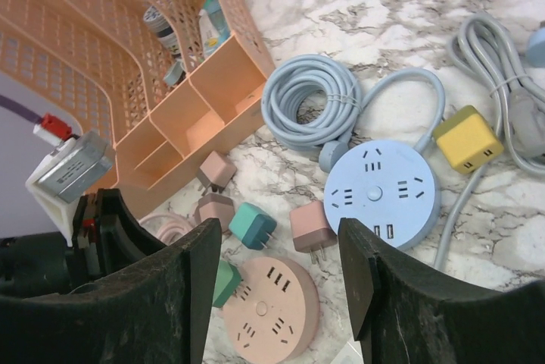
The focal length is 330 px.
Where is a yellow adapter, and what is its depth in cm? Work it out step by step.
Pixel: (468, 143)
Edges: (451, 117), (482, 164)
Apparent size = sqrt((482 - 451)^2 + (164 - 117)^2) = 56 px
Real size ≈ 4.8 cm
Depth = focal length * real size / apparent size = 330 * 4.8 / 56 = 28.3 cm
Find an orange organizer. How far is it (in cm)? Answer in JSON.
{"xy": [78, 48], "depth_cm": 51.8}
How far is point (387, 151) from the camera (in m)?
0.313
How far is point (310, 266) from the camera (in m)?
0.357
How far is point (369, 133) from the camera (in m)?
0.360
